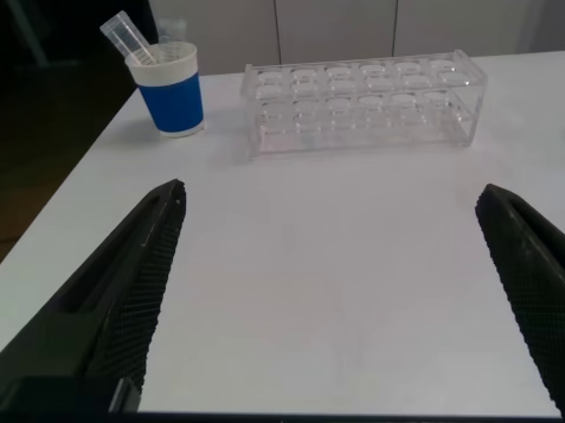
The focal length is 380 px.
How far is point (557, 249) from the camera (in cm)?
8.8
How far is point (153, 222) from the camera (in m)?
0.095
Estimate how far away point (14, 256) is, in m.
0.326
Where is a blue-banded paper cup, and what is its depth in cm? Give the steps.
Location: (166, 79)
Endpoints: (163, 63), (185, 135)
Apparent span = sqrt((185 - 163)^2 + (135 - 63)^2) = 75 px
Real span ≈ 8.8 cm
Distance = focal length * real span / apparent span = 380 * 8.8 / 75 = 44.6 cm
